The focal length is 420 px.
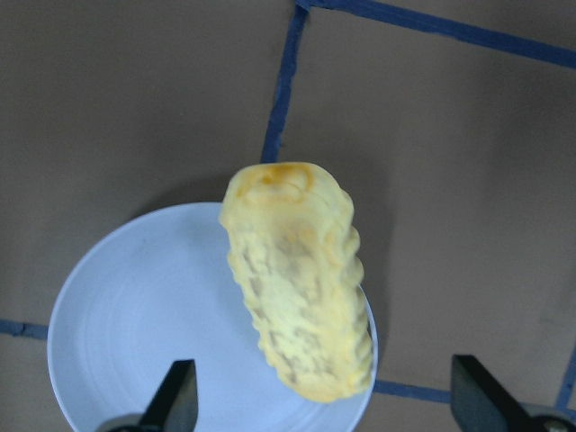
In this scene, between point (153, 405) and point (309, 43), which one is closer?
point (153, 405)

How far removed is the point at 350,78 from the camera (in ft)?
0.831

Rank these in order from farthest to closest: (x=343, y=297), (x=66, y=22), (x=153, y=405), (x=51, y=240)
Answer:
(x=51, y=240), (x=66, y=22), (x=343, y=297), (x=153, y=405)

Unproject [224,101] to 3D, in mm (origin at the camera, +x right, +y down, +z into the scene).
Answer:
(-39, -69, 253)

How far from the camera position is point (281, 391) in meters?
0.288

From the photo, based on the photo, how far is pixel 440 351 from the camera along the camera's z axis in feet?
0.952

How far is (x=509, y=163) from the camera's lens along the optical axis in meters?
0.267

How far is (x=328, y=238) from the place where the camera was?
208mm

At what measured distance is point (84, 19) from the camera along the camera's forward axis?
0.240 m

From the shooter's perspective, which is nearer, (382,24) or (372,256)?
(382,24)

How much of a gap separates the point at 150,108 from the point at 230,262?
10.7 centimetres

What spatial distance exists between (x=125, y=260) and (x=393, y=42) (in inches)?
8.26

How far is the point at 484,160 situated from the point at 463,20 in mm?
86

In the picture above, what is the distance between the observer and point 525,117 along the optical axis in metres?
0.262

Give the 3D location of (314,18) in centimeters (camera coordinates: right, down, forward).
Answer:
(1.4, -11.6, 24.6)

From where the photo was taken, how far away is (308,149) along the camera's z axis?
10.24 inches

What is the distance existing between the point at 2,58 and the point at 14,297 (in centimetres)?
14.8

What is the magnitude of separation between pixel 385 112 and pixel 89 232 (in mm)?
200

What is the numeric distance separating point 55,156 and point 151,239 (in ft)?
0.255

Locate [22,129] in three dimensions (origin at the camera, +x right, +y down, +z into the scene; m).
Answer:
(-0.160, -0.052, 0.250)

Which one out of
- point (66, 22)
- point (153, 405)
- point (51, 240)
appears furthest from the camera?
point (51, 240)

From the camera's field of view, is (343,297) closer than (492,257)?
Yes

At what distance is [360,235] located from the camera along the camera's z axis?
27.2 centimetres
